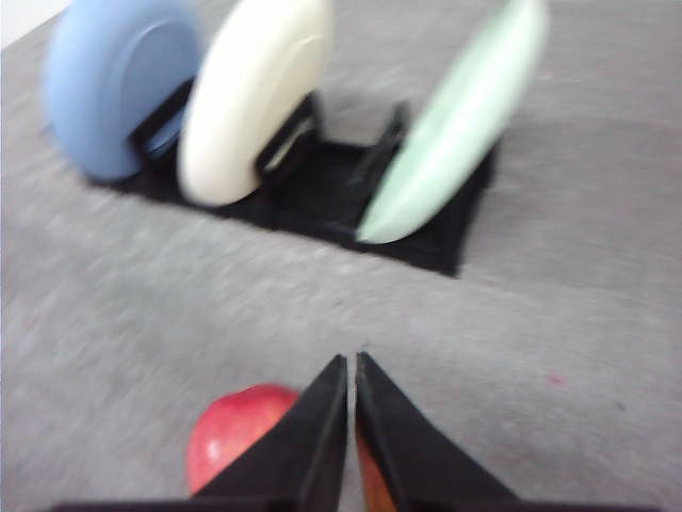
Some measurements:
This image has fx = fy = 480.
Q1. what is the distance from camera to pixel <141, 389> minus the distance to pixel <459, 171>
Report lengths in m.
A1. Pixel <141, 389> is 0.115 metres farther back.

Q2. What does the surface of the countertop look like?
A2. It is grey with a mottled, slightly speckled look.

Q3. How far is the white plate near <250, 96> from me, looking through this camera, in m?
A3. The camera is 0.306 metres from the white plate near <250, 96>.

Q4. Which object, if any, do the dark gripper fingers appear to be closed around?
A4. None; the fingers look closed together

Q5. What is the depth value of the spot near <232, 432>, in m?
A5. Roughly 0.267 metres.

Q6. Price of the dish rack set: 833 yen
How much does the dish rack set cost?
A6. 833 yen

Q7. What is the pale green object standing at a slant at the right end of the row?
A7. A plate

